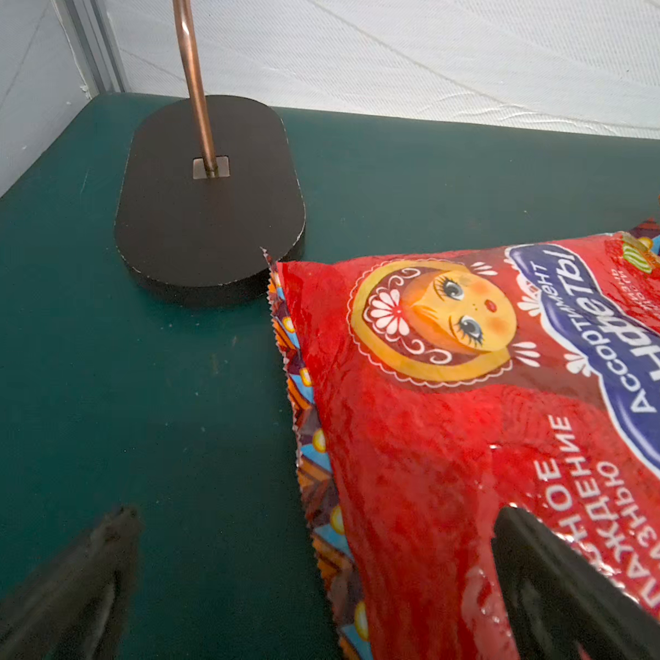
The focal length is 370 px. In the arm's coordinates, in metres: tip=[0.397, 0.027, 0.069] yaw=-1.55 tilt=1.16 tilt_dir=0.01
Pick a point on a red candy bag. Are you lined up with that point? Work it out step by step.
Red candy bag: at (540, 377)
Spot straight below the gripper: (316, 555)
Gap right in the picture ≈ 0.080 m
Gap up in the picture ≈ 0.048 m
Picture right, in the arm's axes = (cos(yaw), sin(yaw)) = (cos(-1.55), sin(-1.55)) = (0.021, -1.000)
Picture up, in the arm's axes = (-sin(yaw), cos(yaw)) = (1.000, 0.021)
Move = gap right × picture right + gap up × picture up = 0.080 × (0.021, -1.000) + 0.048 × (1.000, 0.021) = (0.050, -0.079) m
Target = tip + move = (0.397, 0.027) + (0.050, -0.079) = (0.447, -0.052) m
Length of the move = √(0.050² + (-0.079)²) = 0.093 m
Lined up (within 0.02 m)? 0.093 ≥ 0.02, so no
